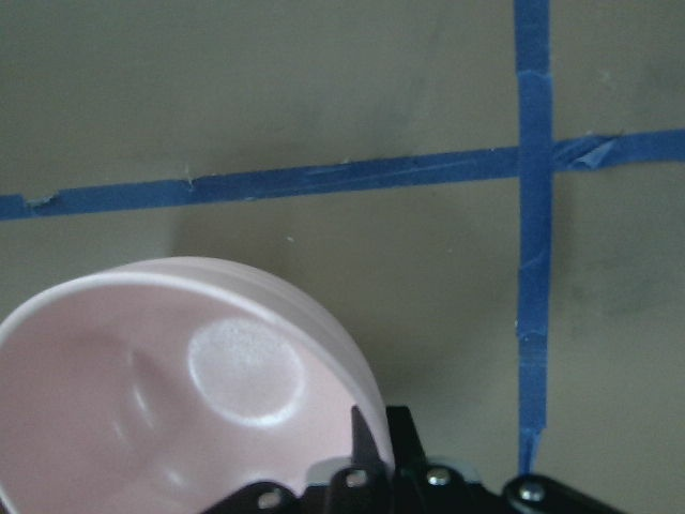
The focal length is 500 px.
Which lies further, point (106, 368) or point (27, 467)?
point (106, 368)

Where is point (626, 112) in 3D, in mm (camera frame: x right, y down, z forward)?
(84, -43, 147)

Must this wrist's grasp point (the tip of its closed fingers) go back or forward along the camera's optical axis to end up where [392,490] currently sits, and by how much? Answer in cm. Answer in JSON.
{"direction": "back", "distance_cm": 4.3}

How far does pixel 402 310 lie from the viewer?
178 mm

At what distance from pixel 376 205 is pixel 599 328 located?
0.09 meters

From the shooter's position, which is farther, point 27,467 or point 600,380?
point 600,380

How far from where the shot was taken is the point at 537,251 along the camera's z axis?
16.4 cm

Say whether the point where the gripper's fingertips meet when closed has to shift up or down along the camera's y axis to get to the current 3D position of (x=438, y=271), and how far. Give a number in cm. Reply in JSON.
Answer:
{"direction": "up", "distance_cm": 5.3}

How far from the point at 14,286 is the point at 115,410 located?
0.07m

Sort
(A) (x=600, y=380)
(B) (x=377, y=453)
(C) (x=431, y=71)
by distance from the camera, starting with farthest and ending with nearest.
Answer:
(A) (x=600, y=380), (C) (x=431, y=71), (B) (x=377, y=453)

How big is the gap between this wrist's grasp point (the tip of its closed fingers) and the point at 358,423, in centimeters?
2.0

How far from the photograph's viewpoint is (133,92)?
0.555 feet

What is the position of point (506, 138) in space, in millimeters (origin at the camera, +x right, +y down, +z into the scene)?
(51, -37, 155)

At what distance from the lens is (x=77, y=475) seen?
0.510 feet

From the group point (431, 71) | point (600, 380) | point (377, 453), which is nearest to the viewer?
point (377, 453)

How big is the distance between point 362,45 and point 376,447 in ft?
0.39

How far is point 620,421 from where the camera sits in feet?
0.58

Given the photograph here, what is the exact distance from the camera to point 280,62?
0.520ft

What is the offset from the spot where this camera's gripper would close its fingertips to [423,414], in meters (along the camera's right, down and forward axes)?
(0.018, 0.002, 0.030)

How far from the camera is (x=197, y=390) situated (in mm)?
187

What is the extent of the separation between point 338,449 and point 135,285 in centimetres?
8.8

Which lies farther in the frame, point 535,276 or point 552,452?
point 552,452

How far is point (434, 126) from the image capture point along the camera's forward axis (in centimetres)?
15.7

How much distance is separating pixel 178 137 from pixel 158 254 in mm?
45

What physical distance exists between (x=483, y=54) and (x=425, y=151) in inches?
1.29

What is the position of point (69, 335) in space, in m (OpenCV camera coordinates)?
(-0.084, 0.024, 0.152)

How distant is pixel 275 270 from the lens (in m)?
0.18
